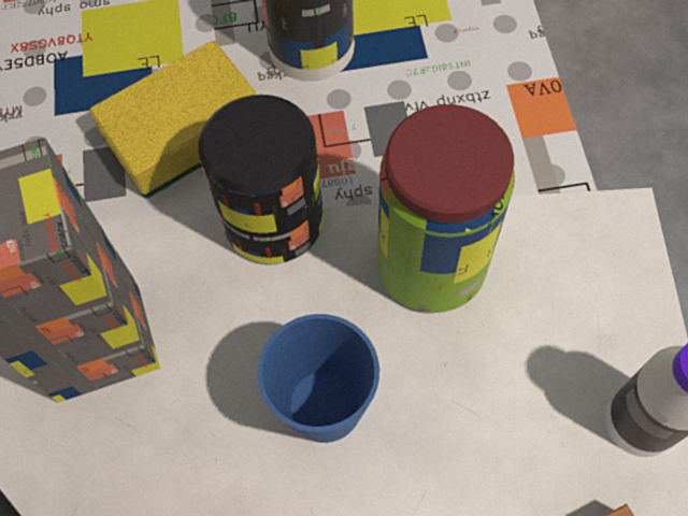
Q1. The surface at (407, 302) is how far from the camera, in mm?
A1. Roughly 575 millimetres.

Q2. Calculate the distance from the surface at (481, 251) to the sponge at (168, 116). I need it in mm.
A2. Roughly 260 millimetres.

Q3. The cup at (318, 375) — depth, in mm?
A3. Roughly 564 millimetres.

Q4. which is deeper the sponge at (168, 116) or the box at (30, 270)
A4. The sponge.

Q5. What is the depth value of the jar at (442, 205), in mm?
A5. Roughly 454 millimetres.

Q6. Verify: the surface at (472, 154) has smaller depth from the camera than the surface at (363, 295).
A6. Yes.

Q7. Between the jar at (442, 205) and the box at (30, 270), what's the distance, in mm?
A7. Roughly 214 millimetres.

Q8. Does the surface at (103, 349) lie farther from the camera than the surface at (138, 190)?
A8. No.

